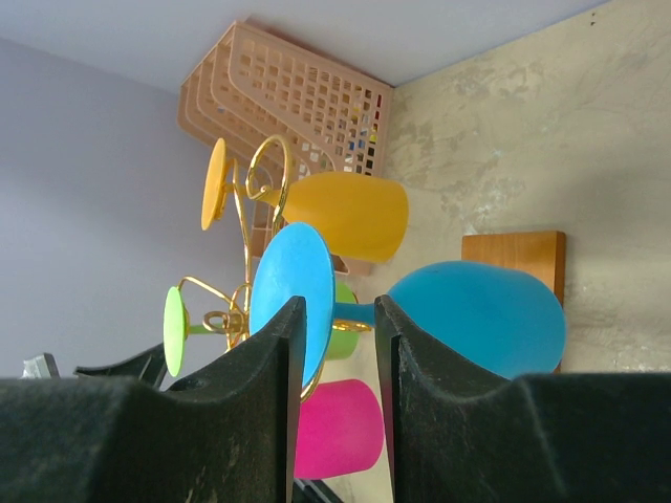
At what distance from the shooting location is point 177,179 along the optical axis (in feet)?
2.842

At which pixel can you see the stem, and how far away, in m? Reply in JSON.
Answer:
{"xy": [355, 311], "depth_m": 0.197}

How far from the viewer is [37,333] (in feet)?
2.461

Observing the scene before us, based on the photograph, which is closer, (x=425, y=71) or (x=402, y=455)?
(x=402, y=455)

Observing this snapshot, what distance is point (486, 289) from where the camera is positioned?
224mm

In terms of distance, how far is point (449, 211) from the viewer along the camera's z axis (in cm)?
55.8

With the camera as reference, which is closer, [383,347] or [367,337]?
[383,347]

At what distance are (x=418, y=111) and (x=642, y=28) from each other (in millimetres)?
296

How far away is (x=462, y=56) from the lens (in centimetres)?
56.0

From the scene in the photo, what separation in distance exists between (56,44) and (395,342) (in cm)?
87.2

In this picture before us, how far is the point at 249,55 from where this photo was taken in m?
0.554

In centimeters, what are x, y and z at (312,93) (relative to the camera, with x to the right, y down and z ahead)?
(-4.4, -24.3, 61.0)

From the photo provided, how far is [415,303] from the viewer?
214 mm

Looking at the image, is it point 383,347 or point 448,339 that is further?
point 448,339

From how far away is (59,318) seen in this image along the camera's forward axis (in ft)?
2.517

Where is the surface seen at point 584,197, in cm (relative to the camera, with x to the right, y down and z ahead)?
(24.4, -6.0, 41.1)

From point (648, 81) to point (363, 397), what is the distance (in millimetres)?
386

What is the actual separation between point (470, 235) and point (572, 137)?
14.9 cm
